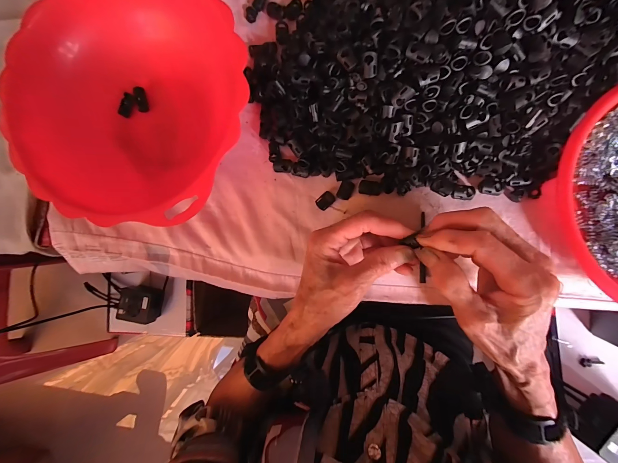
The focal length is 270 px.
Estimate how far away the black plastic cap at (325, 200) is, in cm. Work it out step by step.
Endpoints: (318, 207), (333, 193)
Physical size ≈ 2.2 cm
Size in the image = √((333 − 318)² + (207 − 193)²) = 21 px
Distance = focal length × physical size ÷ size in the image = 270 × 2.2 ÷ 21 = 28.3 cm
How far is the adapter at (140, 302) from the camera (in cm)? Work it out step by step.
Endpoints: (117, 304), (162, 304)
Physical size ≈ 10.7 cm
Size in the image = 162 − 117 = 45 px
Distance = focal length × physical size ÷ size in the image = 270 × 10.7 ÷ 45 = 64.2 cm
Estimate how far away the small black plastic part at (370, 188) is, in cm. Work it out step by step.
Endpoints: (358, 186), (382, 190)
Physical size ≈ 2.5 cm
Size in the image = √((382 − 358)² + (190 − 186)²) = 24 px
Distance = focal length × physical size ÷ size in the image = 270 × 2.5 ÷ 24 = 28.1 cm
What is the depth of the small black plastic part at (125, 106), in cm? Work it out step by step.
Endpoints: (131, 93), (123, 117)
Physical size ≈ 3.0 cm
Size in the image = √((131 − 123)² + (117 − 93)²) = 25 px
Distance = focal length × physical size ÷ size in the image = 270 × 3.0 ÷ 25 = 32.4 cm
